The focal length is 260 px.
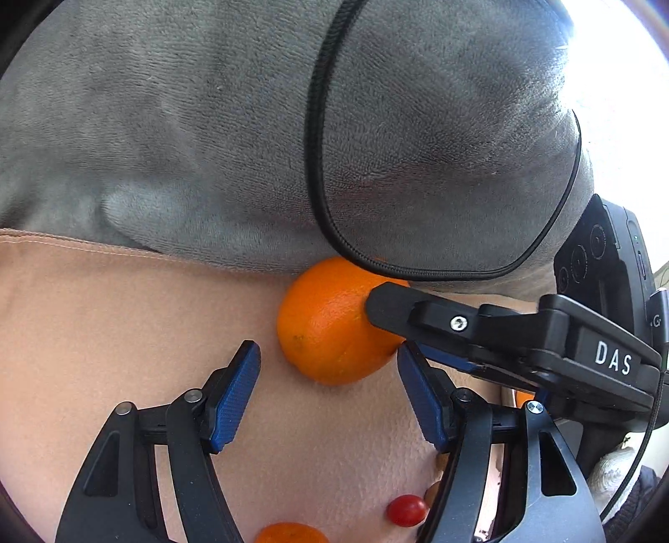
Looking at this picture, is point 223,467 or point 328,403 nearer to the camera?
point 223,467

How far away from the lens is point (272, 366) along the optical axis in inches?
4.98

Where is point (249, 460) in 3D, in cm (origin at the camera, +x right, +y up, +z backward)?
(-3.8, -8.8, -9.6)

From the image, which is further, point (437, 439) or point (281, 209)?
point (281, 209)

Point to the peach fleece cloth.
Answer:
[104, 334]

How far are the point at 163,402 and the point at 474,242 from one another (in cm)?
20.8

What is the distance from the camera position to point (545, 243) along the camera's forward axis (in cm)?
15.6

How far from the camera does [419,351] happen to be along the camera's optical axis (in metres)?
0.101

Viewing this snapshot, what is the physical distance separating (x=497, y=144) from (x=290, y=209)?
10.3 centimetres

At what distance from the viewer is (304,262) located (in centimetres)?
15.3

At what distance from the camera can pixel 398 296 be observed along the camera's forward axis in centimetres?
9.9

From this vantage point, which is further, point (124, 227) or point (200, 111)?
point (124, 227)

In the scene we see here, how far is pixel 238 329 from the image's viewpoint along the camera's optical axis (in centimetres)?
12.6

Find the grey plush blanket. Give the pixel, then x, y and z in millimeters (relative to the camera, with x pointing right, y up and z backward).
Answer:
[209, 125], at (-47, 59, -80)

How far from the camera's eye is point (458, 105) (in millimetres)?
72

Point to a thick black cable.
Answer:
[312, 125]

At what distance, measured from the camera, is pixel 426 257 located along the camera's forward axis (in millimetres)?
166

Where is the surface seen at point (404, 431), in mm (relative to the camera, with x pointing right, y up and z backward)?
(50, -103, -145)

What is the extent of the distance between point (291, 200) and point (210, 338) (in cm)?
7.8

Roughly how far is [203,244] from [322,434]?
4.74 inches
